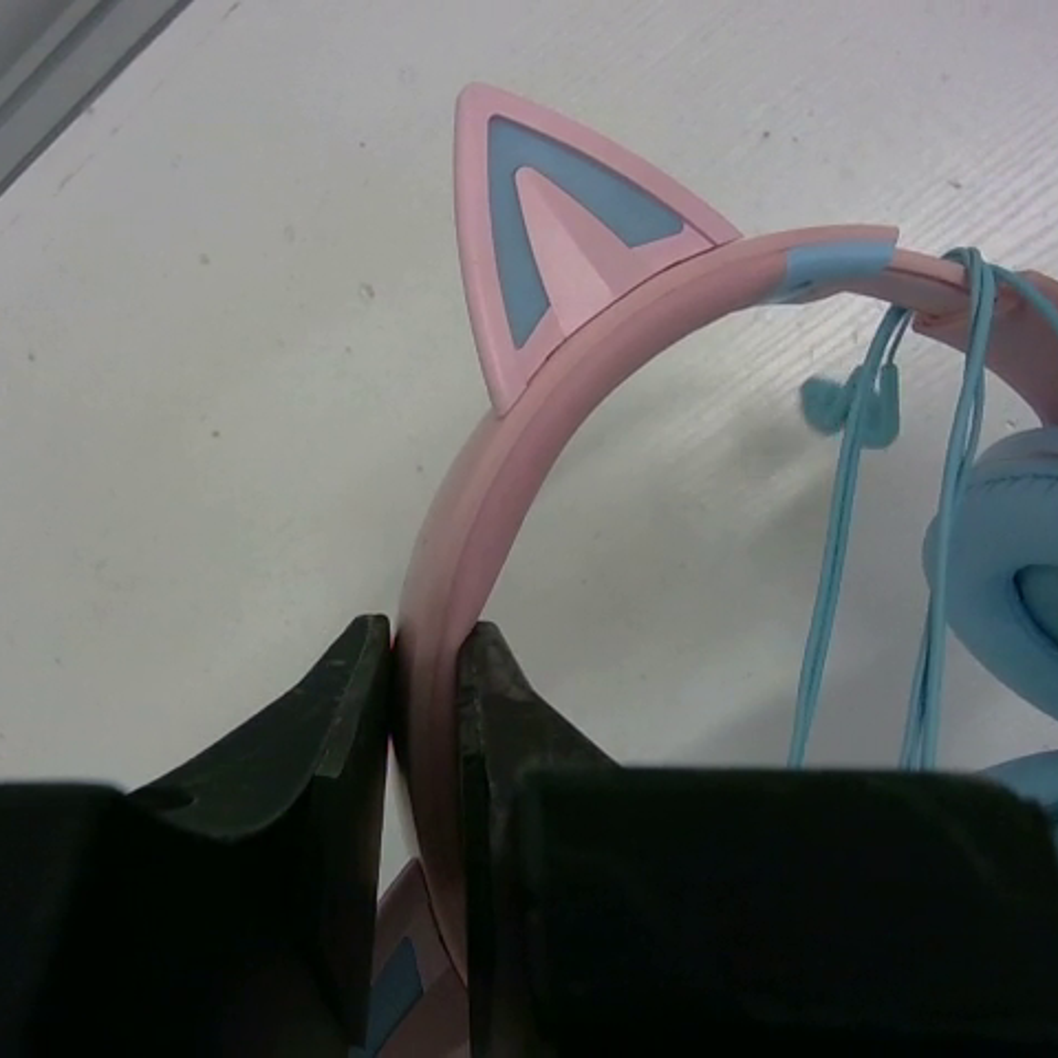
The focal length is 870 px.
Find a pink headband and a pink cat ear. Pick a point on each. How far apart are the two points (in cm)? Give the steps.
Pink headband: at (620, 298), depth ≈ 13.6 cm
Pink cat ear: at (567, 219), depth ≈ 13.6 cm
Offset across the image ≈ 1.5 cm
Depth offset = 13.6 − 13.6 = 0.0 cm
Distance = √(offset across the image² + depth offset²) = √(1.5² + 0.0²) = 1.5 cm
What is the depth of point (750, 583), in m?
0.352
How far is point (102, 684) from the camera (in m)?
0.431
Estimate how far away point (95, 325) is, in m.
0.419
